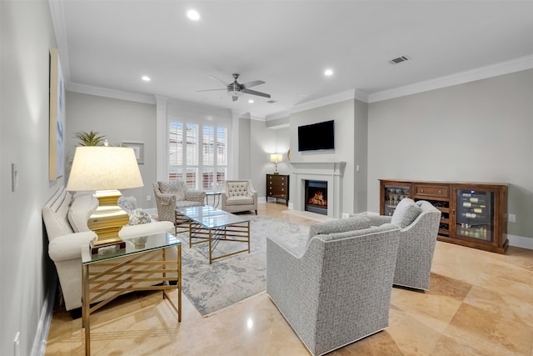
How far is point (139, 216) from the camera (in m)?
2.729
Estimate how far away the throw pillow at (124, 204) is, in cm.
355.3
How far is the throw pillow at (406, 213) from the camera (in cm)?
231.8
